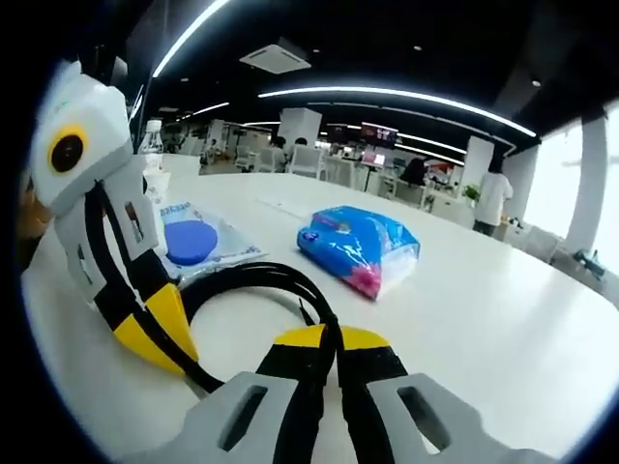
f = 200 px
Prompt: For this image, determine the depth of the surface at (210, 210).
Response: About 0.365 m.

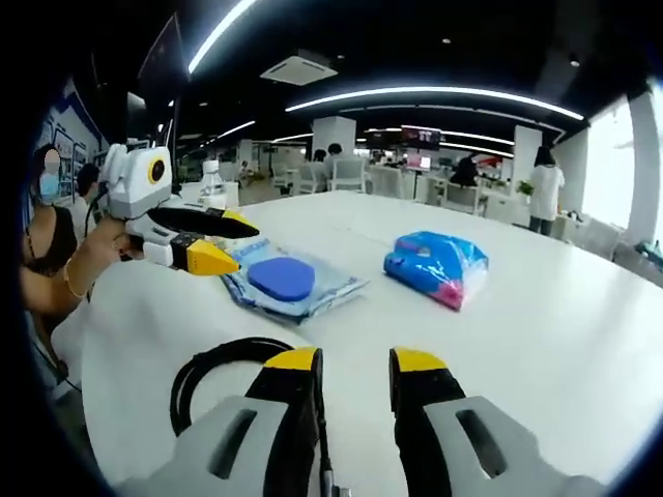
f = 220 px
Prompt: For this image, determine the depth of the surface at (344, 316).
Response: About 0.242 m.

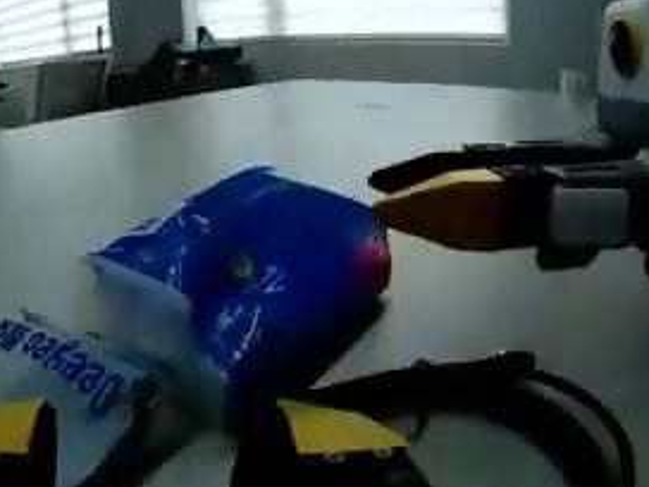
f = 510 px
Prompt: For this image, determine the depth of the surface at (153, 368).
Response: About 0.171 m.

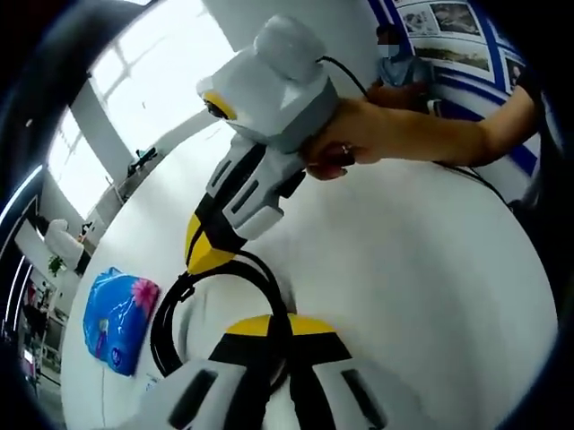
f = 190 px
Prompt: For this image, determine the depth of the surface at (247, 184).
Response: About 0.124 m.

